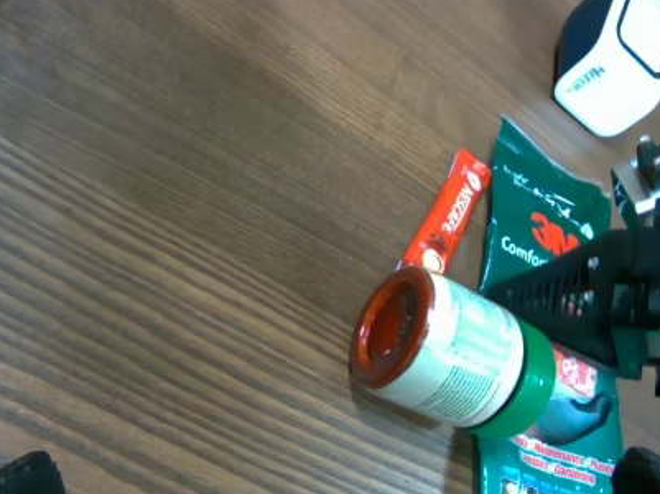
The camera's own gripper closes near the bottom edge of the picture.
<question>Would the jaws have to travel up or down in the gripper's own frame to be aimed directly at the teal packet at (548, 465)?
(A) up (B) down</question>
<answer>(B)</answer>
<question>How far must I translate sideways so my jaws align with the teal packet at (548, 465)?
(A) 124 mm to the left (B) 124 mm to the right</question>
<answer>(B)</answer>
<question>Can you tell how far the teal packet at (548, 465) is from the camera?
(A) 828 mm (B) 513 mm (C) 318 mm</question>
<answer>(C)</answer>
